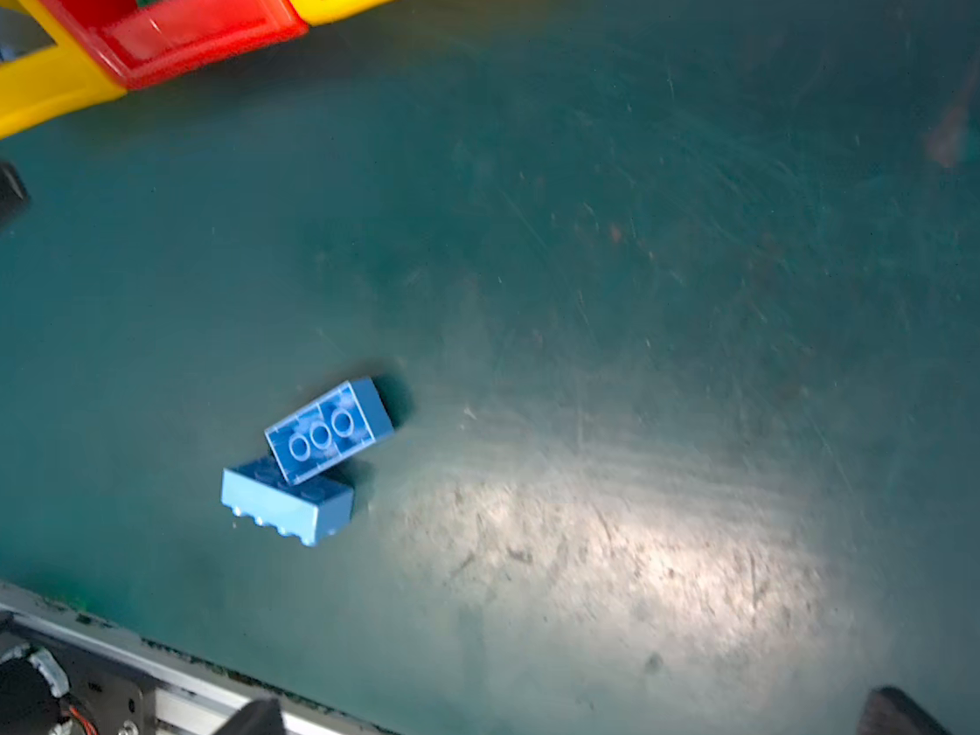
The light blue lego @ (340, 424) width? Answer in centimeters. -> About 3.4 cm, judging by the image.
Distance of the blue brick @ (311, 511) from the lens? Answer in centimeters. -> Roughly 31.1 cm from the viewpoint.
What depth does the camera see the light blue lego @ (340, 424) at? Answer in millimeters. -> Roughly 314 mm from the viewpoint.
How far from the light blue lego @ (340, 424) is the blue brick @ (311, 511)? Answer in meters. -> ~0.046 m
